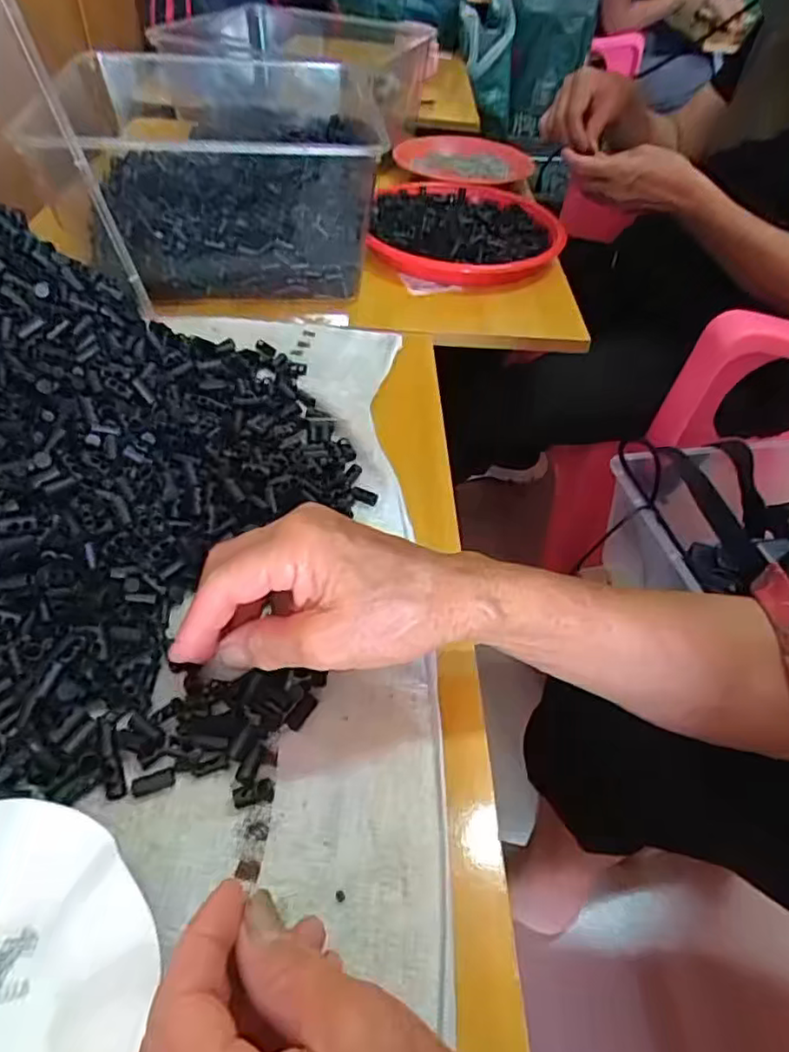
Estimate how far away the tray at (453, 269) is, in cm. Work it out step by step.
Edge pixels: (370, 227), (565, 248)
Actual span ≈ 23.6 cm
Span in pixels = √((565 − 370)² + (248 − 227)²) = 196 px
Focal length ≈ 630 px
Depth = focal length × actual span ÷ span in pixels = 630 × 23.6 ÷ 196 = 75.9 cm
